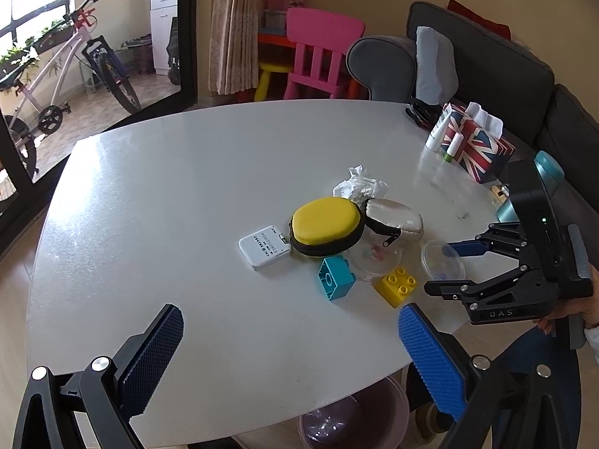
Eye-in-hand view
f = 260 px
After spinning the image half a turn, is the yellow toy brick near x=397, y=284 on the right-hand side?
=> No
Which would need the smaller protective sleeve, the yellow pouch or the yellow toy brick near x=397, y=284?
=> The yellow toy brick
